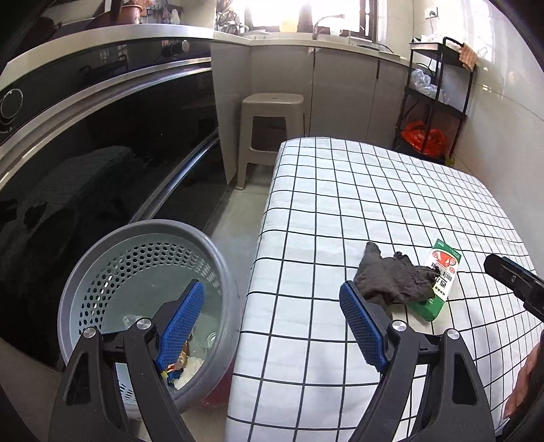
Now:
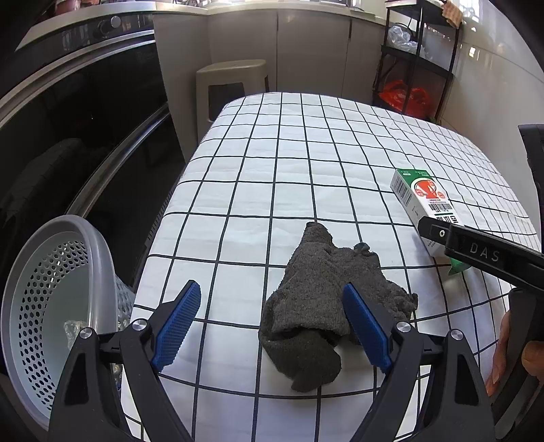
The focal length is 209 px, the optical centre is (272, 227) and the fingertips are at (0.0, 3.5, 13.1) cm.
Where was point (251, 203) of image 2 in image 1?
[328, 228]
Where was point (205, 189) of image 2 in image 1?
[294, 216]
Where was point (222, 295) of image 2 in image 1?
[321, 283]
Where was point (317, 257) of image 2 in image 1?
[375, 261]
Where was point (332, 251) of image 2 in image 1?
[382, 258]
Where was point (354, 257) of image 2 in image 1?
[394, 261]
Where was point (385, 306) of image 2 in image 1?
[415, 280]
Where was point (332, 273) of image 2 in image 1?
[384, 269]
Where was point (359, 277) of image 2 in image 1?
[398, 270]
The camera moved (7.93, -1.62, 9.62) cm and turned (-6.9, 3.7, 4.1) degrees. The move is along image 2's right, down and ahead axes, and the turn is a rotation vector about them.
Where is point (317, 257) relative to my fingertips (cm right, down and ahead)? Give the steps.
Same point in image 1: (375, 261)
Lens distortion: too large to triangulate
Estimated depth ≈ 12.6 cm
Right of the camera = (x − centre x) × depth ÷ focal length = (317 − 272) × 12.6 ÷ 209 = 2.7 cm
Down from the camera = (y − centre y) × depth ÷ focal length = (257 − 227) × 12.6 ÷ 209 = 1.8 cm
Offset = (right, down, depth) − fingertips = (2.7, 1.8, 12.6) − (0.0, 3.5, 13.1) = (2.7, -1.7, -0.5) cm
Between the fingers? maybe
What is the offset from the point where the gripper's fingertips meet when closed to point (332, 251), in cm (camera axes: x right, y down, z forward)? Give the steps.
Same point in image 1: (382, 258)
Lens distortion: too large to triangulate
Estimated depth ≈ 14.5 cm
Right of the camera = (x − centre x) × depth ÷ focal length = (332 − 272) × 14.5 ÷ 209 = 4.2 cm
Down from the camera = (y − centre y) × depth ÷ focal length = (251 − 227) × 14.5 ÷ 209 = 1.7 cm
Offset = (right, down, depth) − fingertips = (4.2, 1.7, 14.5) − (0.0, 3.5, 13.1) = (4.2, -1.8, 1.4) cm
Between the fingers? no
